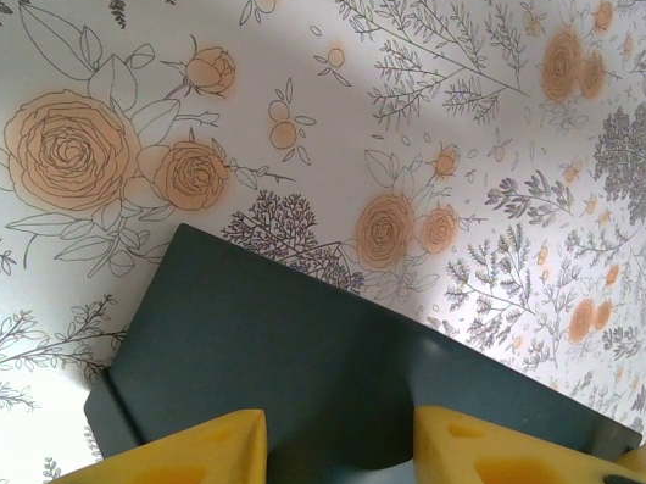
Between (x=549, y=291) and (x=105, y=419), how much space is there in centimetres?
32.2

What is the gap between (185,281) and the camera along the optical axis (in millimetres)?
159

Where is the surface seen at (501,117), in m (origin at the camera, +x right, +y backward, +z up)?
(0.107, -0.283, 0.074)

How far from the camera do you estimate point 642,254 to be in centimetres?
45.2

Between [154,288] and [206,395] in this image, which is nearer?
[206,395]

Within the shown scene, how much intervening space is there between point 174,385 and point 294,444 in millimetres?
60

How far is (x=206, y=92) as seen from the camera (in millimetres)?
180

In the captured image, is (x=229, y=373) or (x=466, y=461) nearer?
(x=466, y=461)

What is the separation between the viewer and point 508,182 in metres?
0.30

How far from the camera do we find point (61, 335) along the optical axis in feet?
0.55

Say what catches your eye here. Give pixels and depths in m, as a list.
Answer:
- box (301, 340): 0.104 m

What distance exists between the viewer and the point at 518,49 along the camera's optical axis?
27.8 cm

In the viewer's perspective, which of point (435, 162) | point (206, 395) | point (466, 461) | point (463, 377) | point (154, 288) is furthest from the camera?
point (435, 162)

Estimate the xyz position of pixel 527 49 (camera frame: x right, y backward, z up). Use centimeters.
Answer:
(12.2, -28.3, 11.5)

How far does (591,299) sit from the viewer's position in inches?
16.07

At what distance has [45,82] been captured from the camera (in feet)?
0.49

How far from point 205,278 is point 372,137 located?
0.12 metres

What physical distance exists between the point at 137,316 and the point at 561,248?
0.31m
